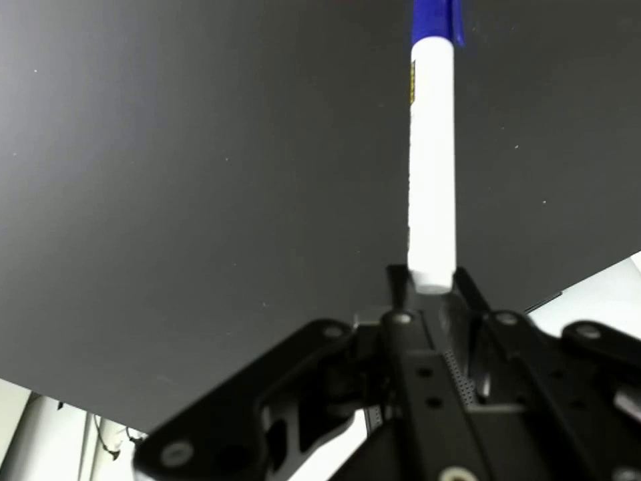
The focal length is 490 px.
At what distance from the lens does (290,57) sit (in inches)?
13.02

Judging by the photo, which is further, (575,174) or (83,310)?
(83,310)

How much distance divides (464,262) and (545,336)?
1.216 ft

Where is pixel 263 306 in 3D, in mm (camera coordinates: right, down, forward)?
(-58, 67, 504)

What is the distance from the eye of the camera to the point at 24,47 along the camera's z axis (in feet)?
1.040

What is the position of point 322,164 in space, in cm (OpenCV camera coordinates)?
(0.2, -6.0, 39.1)

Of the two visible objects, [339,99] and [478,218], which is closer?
[339,99]

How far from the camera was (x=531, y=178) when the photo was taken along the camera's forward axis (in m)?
0.412

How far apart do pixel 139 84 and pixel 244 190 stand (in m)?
0.111

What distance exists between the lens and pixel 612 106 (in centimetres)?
36.9

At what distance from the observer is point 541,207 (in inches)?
17.10

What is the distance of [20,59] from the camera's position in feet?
1.056

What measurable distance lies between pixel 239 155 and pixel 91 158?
0.109 metres

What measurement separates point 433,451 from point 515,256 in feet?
1.445

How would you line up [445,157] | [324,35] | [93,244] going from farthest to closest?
[93,244], [324,35], [445,157]

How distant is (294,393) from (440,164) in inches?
3.94

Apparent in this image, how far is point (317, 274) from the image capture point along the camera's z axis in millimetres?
477

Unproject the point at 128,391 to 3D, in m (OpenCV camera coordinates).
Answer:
(-0.226, 0.178, 0.588)

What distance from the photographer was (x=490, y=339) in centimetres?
11.8

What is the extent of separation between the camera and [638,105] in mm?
369

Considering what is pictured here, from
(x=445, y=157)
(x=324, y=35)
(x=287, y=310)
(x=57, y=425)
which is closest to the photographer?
(x=445, y=157)

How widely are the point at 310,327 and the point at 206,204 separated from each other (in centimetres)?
30.7

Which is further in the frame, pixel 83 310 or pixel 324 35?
pixel 83 310
